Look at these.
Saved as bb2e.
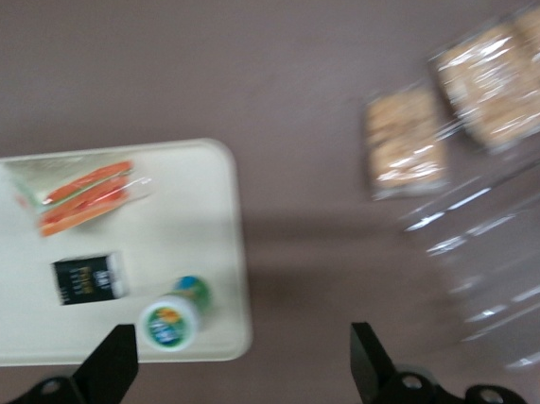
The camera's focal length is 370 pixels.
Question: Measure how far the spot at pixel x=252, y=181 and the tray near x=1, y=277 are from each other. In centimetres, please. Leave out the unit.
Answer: 35.0

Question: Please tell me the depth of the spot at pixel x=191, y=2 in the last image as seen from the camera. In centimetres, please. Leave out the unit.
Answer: 39.6

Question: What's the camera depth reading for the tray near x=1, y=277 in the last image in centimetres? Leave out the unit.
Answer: 46.4

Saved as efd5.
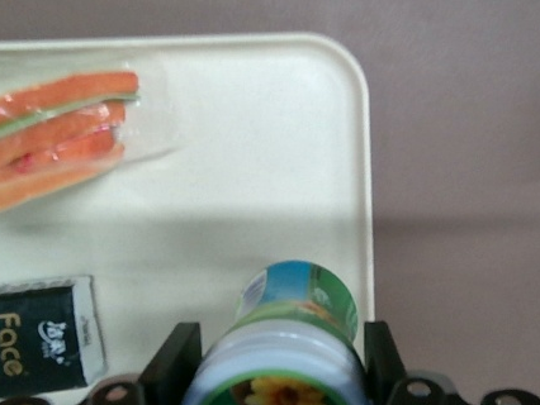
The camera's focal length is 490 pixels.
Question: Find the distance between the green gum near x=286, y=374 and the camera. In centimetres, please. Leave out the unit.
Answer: 12.6

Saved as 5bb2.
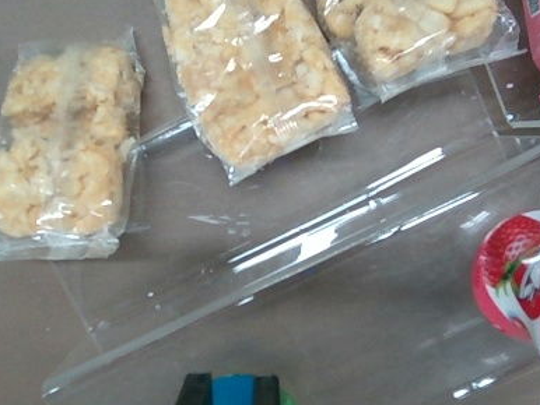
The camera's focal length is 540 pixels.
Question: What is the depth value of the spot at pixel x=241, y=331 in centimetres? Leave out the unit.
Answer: 30.0

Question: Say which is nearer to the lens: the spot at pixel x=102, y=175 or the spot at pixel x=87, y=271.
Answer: spot at pixel x=102, y=175

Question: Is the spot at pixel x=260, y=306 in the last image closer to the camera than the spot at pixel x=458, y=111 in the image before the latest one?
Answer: No.

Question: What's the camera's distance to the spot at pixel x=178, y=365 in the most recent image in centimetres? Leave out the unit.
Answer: 29.9

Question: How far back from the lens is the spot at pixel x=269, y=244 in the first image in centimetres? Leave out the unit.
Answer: 42.8

